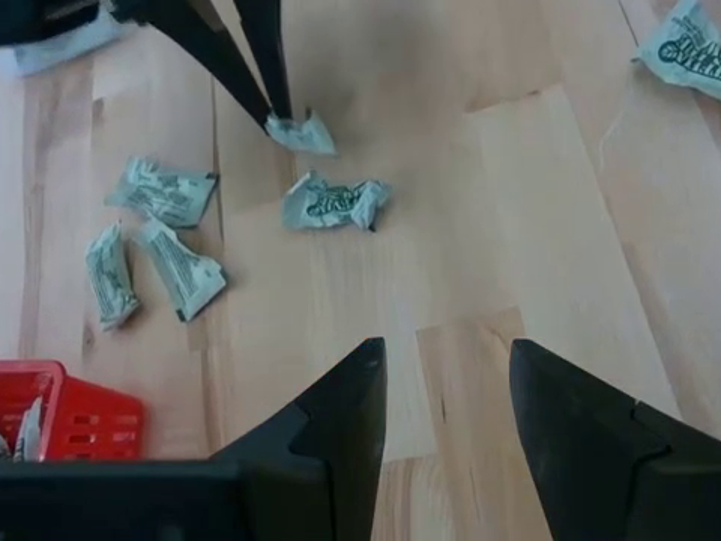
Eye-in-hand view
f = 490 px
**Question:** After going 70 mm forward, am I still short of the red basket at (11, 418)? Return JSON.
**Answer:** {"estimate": true}

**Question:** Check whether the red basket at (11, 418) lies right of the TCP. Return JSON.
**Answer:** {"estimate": false}

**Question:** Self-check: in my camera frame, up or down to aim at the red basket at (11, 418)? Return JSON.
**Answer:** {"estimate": "down"}

